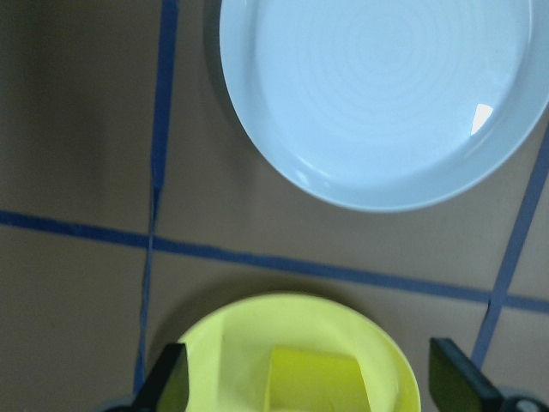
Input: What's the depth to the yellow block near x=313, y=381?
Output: Around 27.2 cm.
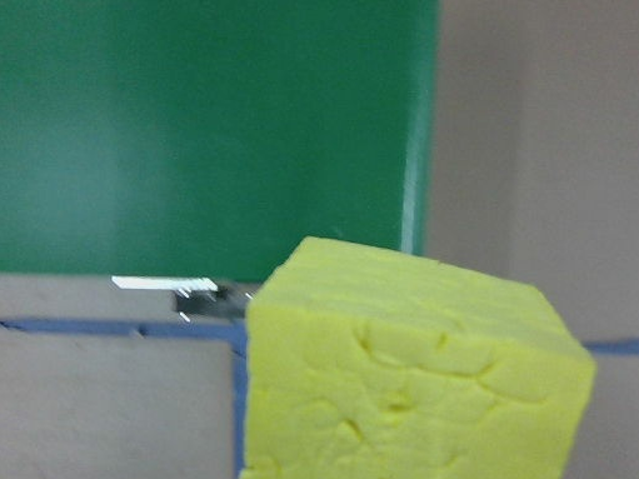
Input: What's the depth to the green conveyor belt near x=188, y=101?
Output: Around 24.3 cm.
